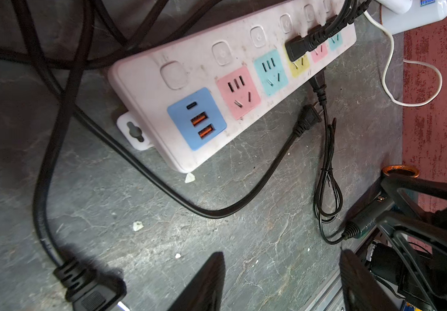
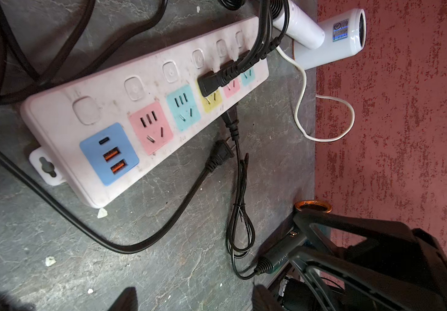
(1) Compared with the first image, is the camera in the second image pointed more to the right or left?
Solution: right
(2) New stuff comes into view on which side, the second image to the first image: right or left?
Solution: left
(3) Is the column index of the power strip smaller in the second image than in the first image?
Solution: yes
